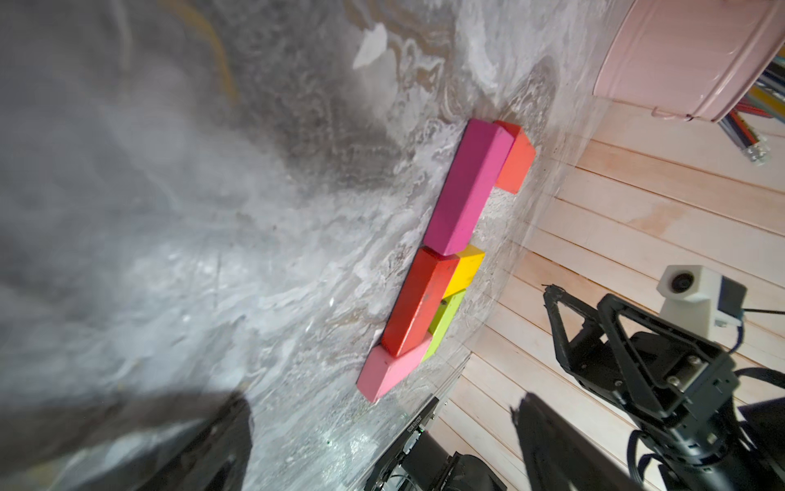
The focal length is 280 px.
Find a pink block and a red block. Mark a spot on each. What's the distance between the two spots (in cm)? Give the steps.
Pink block: pixel (486, 144), depth ≈ 12.3 cm
Red block: pixel (429, 277), depth ≈ 14.3 cm
Offset in the image plane ≈ 6.2 cm
Depth offset = 14.3 - 12.3 = 2.0 cm
Straight-line distance = √(offset in the image plane² + depth offset²) = √(6.2² + 2.0²) = 6.5 cm
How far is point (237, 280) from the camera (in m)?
0.071
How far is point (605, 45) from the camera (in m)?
0.261
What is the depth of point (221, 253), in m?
0.064
